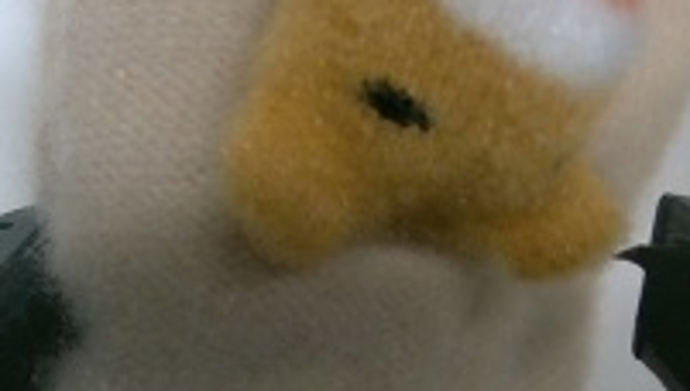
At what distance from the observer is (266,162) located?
0.075 m

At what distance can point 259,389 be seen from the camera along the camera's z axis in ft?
0.262

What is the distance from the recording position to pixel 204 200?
77 mm

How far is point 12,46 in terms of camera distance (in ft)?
0.376
